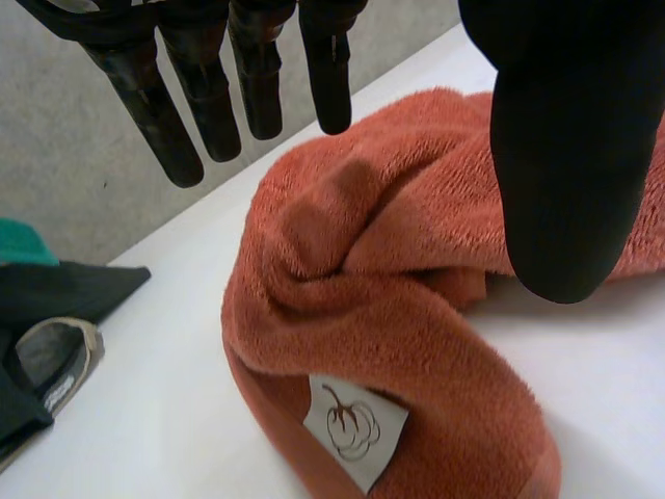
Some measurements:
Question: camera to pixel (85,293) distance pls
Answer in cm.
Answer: ~42 cm

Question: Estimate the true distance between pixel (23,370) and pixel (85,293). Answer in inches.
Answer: ~4 in

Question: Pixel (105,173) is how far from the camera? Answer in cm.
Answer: ~62 cm

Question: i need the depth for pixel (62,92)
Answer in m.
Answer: ~0.57 m

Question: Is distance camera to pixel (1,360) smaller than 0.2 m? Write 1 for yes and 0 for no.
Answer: 0

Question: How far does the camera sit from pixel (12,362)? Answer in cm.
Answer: ~33 cm

